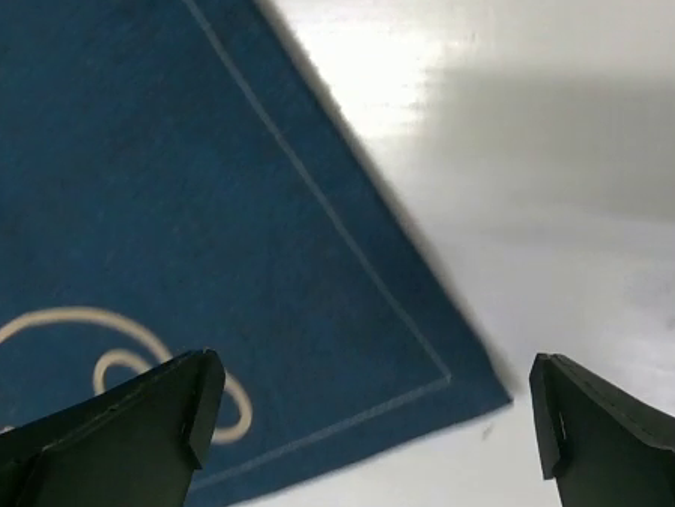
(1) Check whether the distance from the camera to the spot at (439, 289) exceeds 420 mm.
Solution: No
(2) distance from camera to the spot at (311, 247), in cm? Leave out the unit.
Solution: 21.4
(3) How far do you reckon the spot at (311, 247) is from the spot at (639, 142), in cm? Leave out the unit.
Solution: 11.3
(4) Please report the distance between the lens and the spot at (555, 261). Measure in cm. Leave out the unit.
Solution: 18.6
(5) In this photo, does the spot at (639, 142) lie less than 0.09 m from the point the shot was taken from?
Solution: No
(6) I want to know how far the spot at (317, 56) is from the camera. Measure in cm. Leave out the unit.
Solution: 19.2
